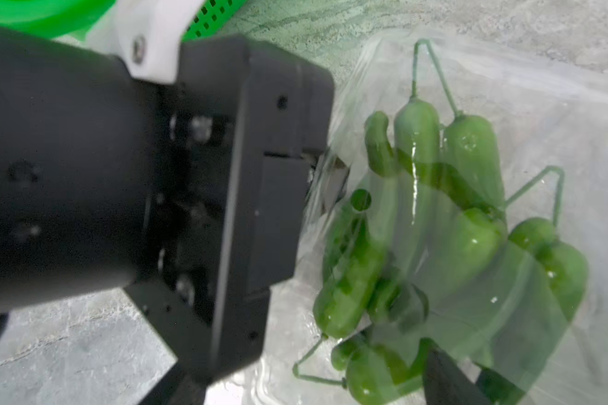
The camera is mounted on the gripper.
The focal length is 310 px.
Input: the move, not forward, that aims the claw at the green basket at column 49, row 6? A rough figure will do.
Output: Move 0.11 m to the left and 0.09 m up to align with the green basket at column 49, row 6.
Input: What two moves in the plane at right angles to the fingers would put the TCP in line with the container at column 573, row 119? A rough figure will do.
Output: The move is 0.16 m to the right and 0.04 m up.
Input: If the end effector travels 0.2 m straight along where it's pointed, does it stop short of the container at column 573, row 119? Reply YES or NO.
Output: NO
Input: Would the hand remain short of the green basket at column 49, row 6 following a 0.2 m forward move along its axis? Reply YES or NO.
Output: NO
